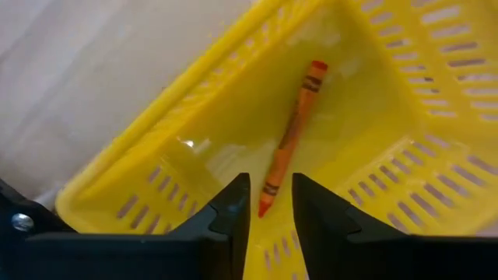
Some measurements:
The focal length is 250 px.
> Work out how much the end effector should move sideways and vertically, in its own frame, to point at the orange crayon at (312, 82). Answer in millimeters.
right: 21 mm and up: 40 mm
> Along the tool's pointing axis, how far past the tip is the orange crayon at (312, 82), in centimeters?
about 3.4 cm
